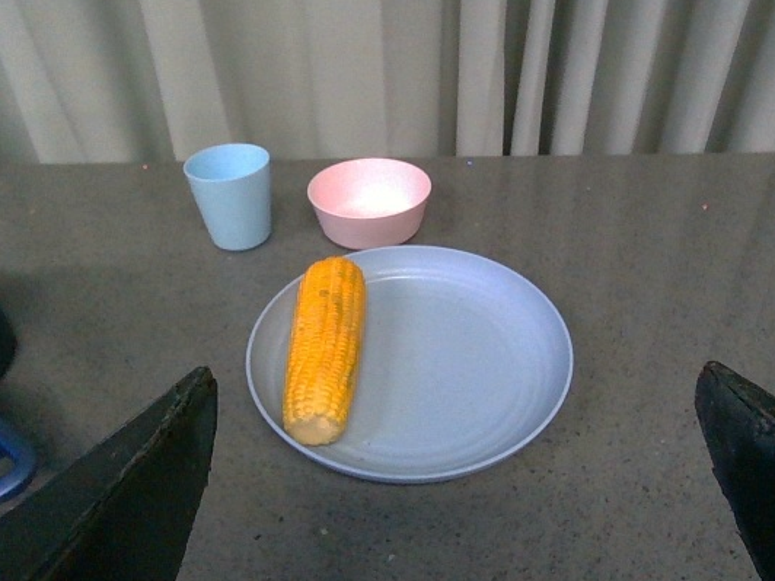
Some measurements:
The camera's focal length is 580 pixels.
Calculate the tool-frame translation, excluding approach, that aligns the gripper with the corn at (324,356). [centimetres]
left 6.1, down 17.2
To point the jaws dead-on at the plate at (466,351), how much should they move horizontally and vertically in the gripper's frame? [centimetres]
right 3.5, down 20.9
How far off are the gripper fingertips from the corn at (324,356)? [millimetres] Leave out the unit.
276
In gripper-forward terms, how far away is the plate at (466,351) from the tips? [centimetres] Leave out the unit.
25.7
